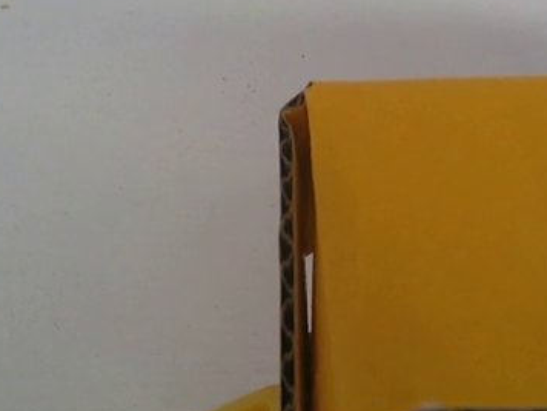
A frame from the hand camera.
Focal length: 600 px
depth of the surface at (126, 359): 191 mm
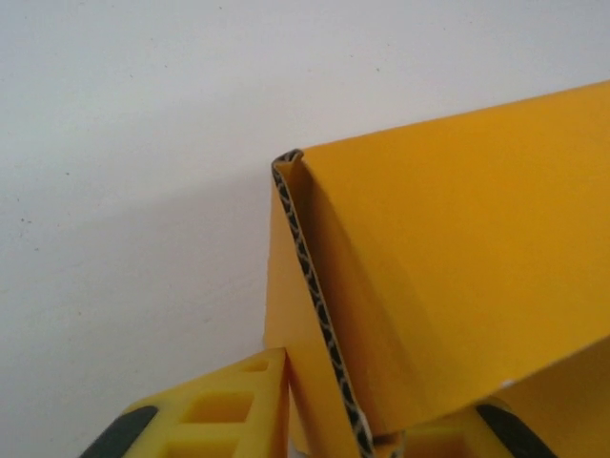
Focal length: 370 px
depth of the surface at (354, 357): 68 mm
